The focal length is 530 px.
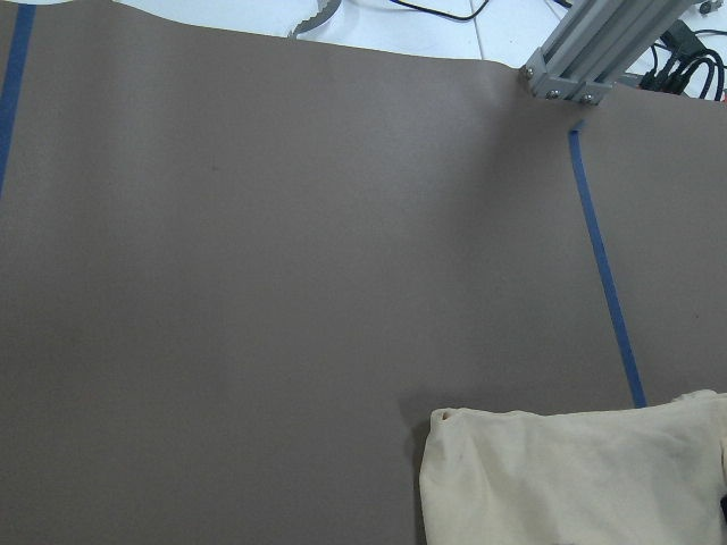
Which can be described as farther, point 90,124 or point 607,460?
point 90,124

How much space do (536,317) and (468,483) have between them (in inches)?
4.85

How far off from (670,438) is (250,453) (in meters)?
0.244

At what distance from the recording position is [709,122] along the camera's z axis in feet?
1.585

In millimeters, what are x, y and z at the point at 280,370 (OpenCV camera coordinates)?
(-47, 53, 295)

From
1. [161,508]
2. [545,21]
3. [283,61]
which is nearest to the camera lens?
[161,508]

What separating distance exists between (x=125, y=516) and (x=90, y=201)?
0.557ft

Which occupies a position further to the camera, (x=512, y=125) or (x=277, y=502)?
(x=512, y=125)

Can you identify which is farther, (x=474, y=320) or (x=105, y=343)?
(x=474, y=320)

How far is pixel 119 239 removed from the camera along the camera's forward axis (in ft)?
0.976

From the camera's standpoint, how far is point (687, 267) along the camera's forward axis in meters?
0.409

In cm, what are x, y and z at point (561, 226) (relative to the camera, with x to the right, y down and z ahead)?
(14.5, -3.6, 38.9)

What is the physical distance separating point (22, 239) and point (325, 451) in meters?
0.199

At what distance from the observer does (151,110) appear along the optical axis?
33.2 cm

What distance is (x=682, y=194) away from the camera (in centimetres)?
43.7

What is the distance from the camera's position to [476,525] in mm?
282

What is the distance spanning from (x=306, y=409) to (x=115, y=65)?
248mm

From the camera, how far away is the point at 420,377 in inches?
12.45

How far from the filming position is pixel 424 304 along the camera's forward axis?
33.5 centimetres

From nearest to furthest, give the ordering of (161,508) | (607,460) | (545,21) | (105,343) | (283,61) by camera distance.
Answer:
(161,508)
(105,343)
(607,460)
(283,61)
(545,21)

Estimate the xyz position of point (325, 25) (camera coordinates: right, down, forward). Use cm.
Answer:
(-3.9, -25.4, 53.7)

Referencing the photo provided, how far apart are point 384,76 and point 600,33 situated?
0.157 metres

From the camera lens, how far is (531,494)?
0.286m
